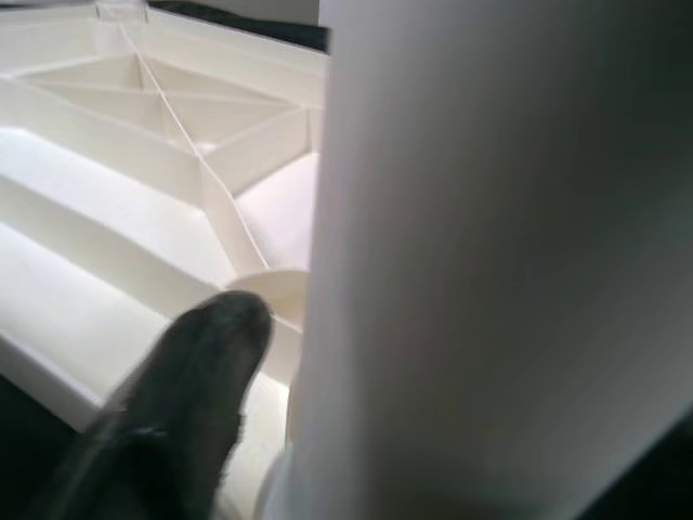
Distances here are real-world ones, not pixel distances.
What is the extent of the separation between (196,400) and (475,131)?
5.4cm

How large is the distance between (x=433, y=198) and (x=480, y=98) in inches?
0.62

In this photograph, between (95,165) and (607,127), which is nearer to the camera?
(607,127)

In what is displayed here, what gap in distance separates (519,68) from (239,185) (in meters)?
0.212

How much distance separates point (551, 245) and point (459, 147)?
1.9cm

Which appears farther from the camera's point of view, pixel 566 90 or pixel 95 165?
pixel 95 165

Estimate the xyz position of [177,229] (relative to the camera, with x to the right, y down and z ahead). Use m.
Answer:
(-0.081, -0.012, 0.210)

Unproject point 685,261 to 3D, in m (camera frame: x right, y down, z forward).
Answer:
(0.047, 0.001, 0.061)

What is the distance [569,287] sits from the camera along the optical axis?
0.062 meters

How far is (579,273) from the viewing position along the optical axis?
6.1cm

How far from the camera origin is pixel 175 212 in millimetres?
222

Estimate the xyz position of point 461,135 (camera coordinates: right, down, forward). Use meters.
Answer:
(0.017, -0.018, 0.065)

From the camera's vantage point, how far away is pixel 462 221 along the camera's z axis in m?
0.065

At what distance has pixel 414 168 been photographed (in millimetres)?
71

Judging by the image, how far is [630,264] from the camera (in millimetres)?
60

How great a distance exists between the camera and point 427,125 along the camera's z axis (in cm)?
6.9

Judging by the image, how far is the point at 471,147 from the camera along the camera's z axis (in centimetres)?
6.3

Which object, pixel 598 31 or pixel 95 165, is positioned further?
pixel 95 165

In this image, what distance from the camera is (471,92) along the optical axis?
63 millimetres
